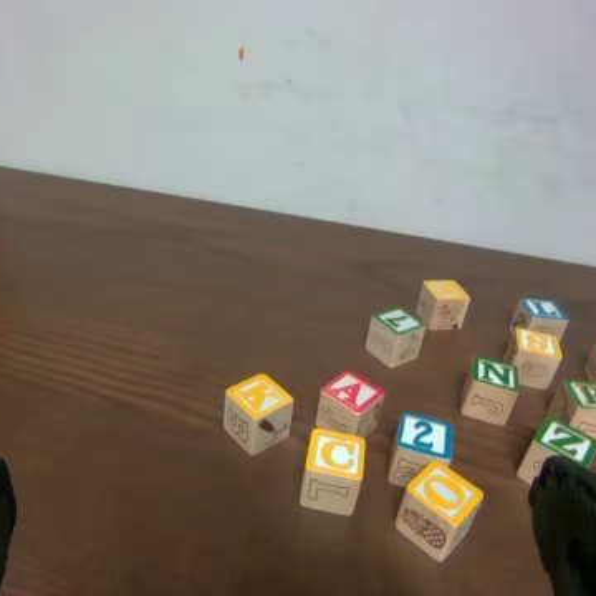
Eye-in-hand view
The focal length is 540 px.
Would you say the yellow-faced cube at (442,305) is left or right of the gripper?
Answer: Right
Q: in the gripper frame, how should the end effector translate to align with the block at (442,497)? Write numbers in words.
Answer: Right nine centimetres; down thirteen centimetres
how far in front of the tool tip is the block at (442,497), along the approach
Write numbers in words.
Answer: Twelve centimetres
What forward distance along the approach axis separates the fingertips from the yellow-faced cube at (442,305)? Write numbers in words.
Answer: Thirty-two centimetres
